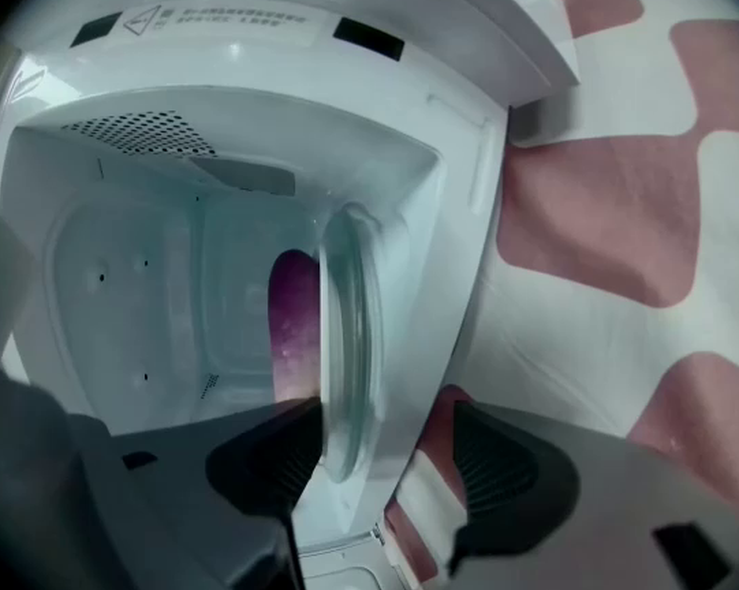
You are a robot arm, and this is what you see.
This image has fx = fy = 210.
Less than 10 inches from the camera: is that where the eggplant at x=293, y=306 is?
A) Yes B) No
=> A) Yes
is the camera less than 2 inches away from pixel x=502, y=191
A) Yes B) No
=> B) No
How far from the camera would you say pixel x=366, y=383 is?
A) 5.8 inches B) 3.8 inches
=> B) 3.8 inches
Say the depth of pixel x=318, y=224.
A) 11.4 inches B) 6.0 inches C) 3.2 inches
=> A) 11.4 inches
